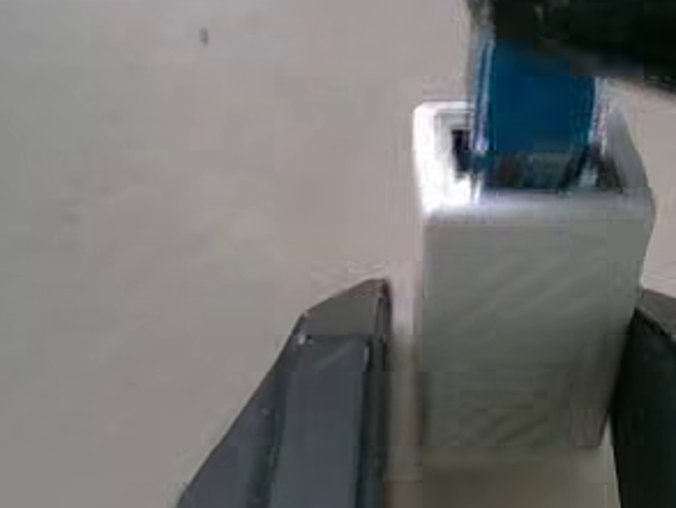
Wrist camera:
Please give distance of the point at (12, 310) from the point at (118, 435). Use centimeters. Looks like 1.9 centimeters.
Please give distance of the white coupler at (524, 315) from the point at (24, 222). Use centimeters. Looks like 6.0 centimeters.
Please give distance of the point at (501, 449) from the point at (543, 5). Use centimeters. Looks like 5.0 centimeters.
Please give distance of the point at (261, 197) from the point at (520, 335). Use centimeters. Looks like 4.3 centimeters.
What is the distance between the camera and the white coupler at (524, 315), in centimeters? About 8.2 centimeters.
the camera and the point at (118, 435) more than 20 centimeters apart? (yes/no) No.
